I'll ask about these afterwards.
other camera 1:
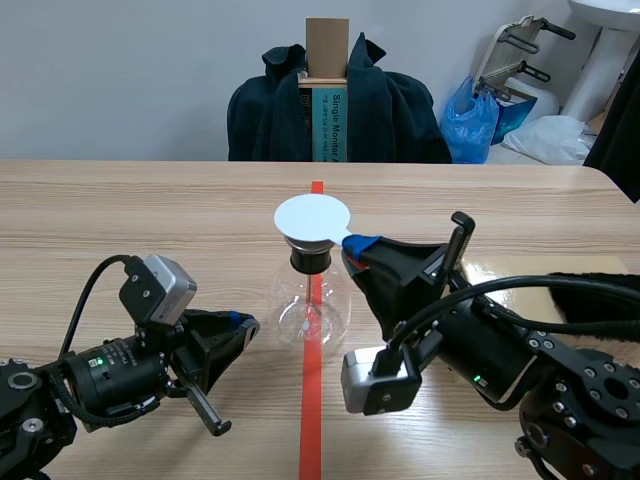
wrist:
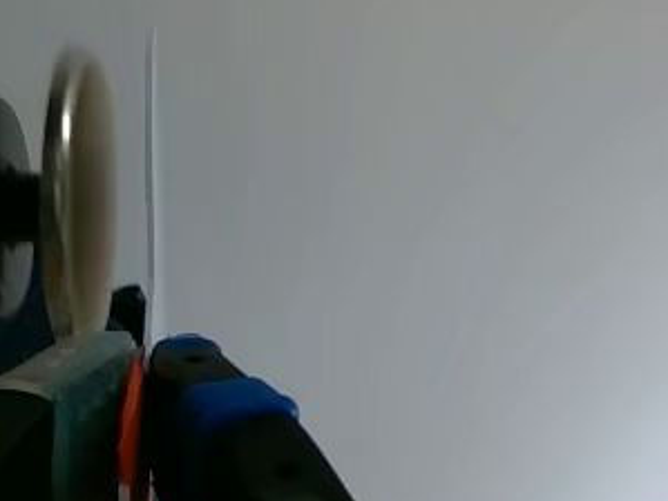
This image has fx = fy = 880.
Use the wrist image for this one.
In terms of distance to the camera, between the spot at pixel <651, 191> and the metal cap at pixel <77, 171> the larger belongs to the spot at pixel <651, 191>.
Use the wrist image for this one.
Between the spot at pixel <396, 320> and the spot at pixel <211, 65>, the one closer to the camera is the spot at pixel <211, 65>.
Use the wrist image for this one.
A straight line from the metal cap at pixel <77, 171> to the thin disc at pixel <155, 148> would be 90 centimeters long.
